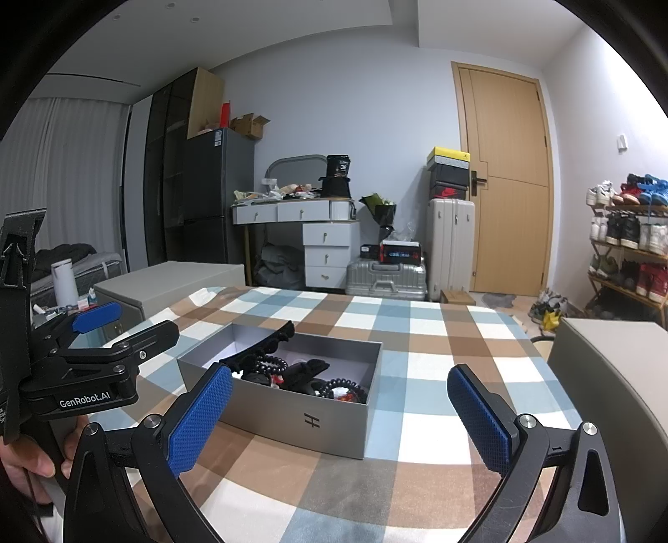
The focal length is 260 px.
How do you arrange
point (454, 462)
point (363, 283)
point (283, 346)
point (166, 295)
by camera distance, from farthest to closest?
point (363, 283) → point (166, 295) → point (283, 346) → point (454, 462)

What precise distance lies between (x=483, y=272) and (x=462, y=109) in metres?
1.451

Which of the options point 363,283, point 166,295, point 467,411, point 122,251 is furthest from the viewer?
point 122,251

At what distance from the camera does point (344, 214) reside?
5.660 ft

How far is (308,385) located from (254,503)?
0.124 meters

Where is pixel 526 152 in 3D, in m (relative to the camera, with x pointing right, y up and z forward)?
(1.599, 1.191, 1.562)

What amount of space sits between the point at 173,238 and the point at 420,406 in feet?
8.708

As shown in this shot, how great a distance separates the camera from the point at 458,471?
0.154 metres

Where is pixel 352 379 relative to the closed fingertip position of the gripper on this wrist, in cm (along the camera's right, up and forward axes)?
(1.1, -6.0, 13.7)

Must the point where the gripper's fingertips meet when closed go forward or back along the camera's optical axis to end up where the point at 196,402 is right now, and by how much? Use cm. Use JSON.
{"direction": "back", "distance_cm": 5.6}

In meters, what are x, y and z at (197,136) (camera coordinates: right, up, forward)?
(-1.273, 1.354, 1.711)

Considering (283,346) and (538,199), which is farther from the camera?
(538,199)

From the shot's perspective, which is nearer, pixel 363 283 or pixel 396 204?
pixel 363 283

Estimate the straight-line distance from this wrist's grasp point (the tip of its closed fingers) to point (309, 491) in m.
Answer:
0.116

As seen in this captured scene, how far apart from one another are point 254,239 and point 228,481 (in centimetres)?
223.1

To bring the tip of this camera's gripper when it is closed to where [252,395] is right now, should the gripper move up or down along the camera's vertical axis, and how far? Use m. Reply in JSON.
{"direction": "down", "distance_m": 0.047}

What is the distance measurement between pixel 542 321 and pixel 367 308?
146.7 centimetres

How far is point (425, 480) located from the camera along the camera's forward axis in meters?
0.151

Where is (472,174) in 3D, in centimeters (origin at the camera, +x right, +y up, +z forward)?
(107.8, 95.1, 177.3)

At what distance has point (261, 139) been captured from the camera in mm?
2088

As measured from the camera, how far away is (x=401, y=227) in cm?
204.0

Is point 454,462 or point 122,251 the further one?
point 122,251

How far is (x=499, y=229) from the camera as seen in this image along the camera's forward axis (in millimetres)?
1842

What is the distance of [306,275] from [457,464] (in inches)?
69.76

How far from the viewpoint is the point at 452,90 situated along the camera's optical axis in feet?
5.144

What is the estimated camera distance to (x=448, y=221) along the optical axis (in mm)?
1474

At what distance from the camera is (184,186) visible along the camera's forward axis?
1889mm
